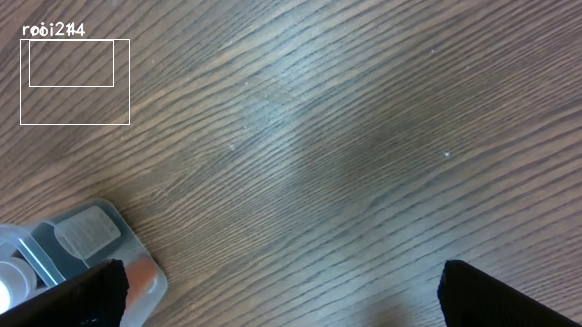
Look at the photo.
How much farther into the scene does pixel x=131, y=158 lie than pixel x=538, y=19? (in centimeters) 6.2cm
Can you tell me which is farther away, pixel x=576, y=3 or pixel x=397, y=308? pixel x=397, y=308
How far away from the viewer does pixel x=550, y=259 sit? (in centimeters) 26.6cm
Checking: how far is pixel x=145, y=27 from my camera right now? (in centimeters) 26.3cm
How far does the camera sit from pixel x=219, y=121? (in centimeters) 27.3cm
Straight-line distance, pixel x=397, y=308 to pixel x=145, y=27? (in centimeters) 32.1cm
